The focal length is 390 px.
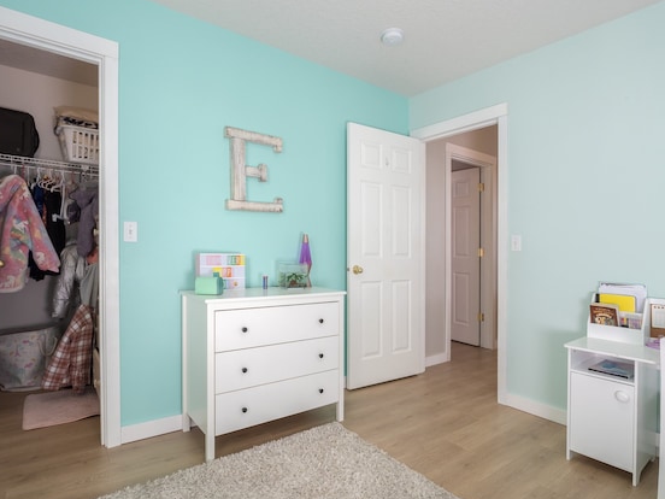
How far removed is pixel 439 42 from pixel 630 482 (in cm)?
271

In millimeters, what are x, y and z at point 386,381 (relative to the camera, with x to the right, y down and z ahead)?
(450, 1104, 3257)

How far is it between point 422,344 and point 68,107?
3435mm

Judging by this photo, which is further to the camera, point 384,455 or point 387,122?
point 387,122

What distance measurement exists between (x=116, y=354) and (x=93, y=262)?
119 centimetres

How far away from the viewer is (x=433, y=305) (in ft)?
12.7

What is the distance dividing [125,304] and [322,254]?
1.38 metres

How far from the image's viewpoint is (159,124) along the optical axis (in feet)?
7.65

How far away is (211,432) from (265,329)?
0.58 metres

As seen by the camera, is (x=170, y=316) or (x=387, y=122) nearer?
(x=170, y=316)

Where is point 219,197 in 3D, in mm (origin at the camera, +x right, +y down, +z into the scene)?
(-720, -333, 2547)

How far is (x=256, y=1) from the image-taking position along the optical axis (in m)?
2.27

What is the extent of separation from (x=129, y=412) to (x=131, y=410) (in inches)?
0.6

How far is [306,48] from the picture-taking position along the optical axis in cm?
279

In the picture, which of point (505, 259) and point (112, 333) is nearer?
point (112, 333)

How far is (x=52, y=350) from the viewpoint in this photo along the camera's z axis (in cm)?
322

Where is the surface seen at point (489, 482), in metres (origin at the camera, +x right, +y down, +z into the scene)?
(0.75, 1.11, 1.83)

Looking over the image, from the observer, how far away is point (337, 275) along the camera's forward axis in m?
3.14

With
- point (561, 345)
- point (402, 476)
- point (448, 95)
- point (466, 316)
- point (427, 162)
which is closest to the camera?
point (402, 476)

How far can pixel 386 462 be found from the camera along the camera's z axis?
6.42ft

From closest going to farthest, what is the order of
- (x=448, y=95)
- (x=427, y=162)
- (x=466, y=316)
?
(x=448, y=95) < (x=427, y=162) < (x=466, y=316)

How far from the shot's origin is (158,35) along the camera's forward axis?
233 centimetres

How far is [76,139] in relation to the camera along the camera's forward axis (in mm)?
3000
